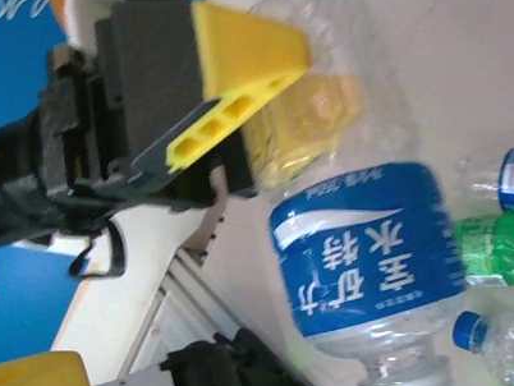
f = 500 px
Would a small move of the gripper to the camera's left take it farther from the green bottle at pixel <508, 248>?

yes

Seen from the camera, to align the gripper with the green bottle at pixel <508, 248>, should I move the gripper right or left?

right

